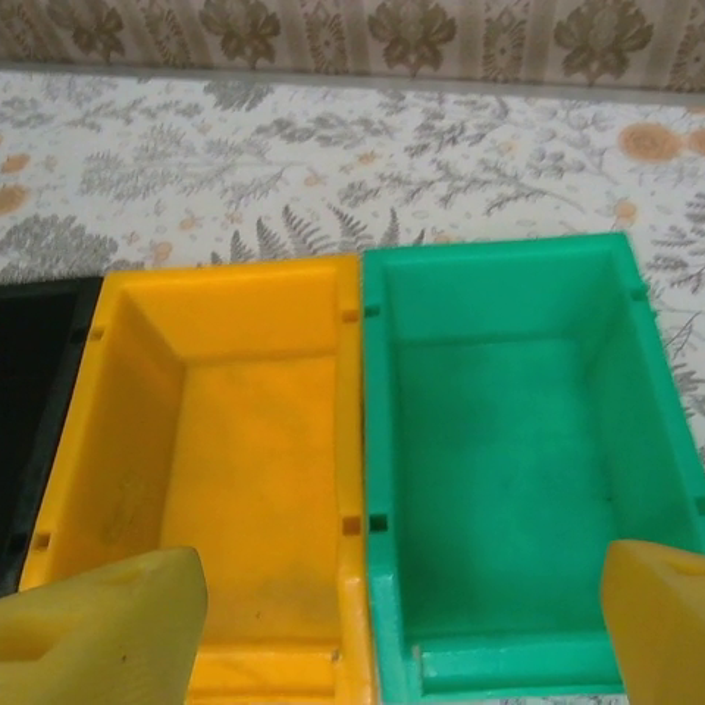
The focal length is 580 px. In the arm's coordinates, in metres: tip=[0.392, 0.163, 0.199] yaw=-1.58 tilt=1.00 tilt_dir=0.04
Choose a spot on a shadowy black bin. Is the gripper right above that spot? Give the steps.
Shadowy black bin: pixel (2, 345)
Spot straight below the gripper: (433, 643)
Offset right in the image: about -0.231 m
Offset up in the image: about 0.153 m
Image right, in the arm's axes = (cos(yaw), sin(yaw)) = (cos(-1.58), sin(-1.58)) = (-0.009, -1.000)
Image up, in the arm's axes = (-sin(yaw), cos(yaw)) = (1.000, -0.009)
Move = offset right * image right + offset up * image up = -0.231 * (-0.009, -1.000) + 0.153 * (1.000, -0.009) = (0.155, 0.230) m
Goal = tip + move = (0.392, 0.163) + (0.155, 0.230) = (0.547, 0.393) m
Length of the move = sqrt(0.155^2 + 0.230^2) = 0.277 m
Lined up (within 0.02 m)? 0.277 >= 0.02, so no
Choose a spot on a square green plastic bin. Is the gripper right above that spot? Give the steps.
Square green plastic bin: pixel (530, 441)
Spot straight below the gripper: (433, 643)
Offset right in the image: about 0.052 m
Offset up in the image: about 0.093 m
Image right, in the arm's axes = (cos(yaw), sin(yaw)) = (cos(-1.58), sin(-1.58)) = (-0.009, -1.000)
Image up, in the arm's axes = (-sin(yaw), cos(yaw)) = (1.000, -0.009)
Move = offset right * image right + offset up * image up = 0.052 * (-0.009, -1.000) + 0.093 * (1.000, -0.009) = (0.093, -0.053) m
Goal = tip + move = (0.392, 0.163) + (0.093, -0.053) = (0.485, 0.110) m
Length of the move = sqrt(0.093^2 + (-0.053)^2) = 0.107 m
Lined up (within 0.02 m)? 0.107 >= 0.02, so no
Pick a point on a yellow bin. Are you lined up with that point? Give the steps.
Yellow bin: pixel (210, 434)
Spot straight below the gripper: (433, 643)
Offset right in the image: about -0.114 m
Offset up in the image: about 0.106 m
Image right, in the arm's axes = (cos(yaw), sin(yaw)) = (cos(-1.58), sin(-1.58)) = (-0.009, -1.000)
Image up, in the arm's axes = (-sin(yaw), cos(yaw)) = (1.000, -0.009)
Move = offset right * image right + offset up * image up = -0.114 * (-0.009, -1.000) + 0.106 * (1.000, -0.009) = (0.107, 0.113) m
Goal = tip + move = (0.392, 0.163) + (0.107, 0.113) = (0.499, 0.276) m
Length of the move = sqrt(0.107^2 + 0.113^2) = 0.156 m
Lined up (within 0.02 m)? 0.156 >= 0.02, so no
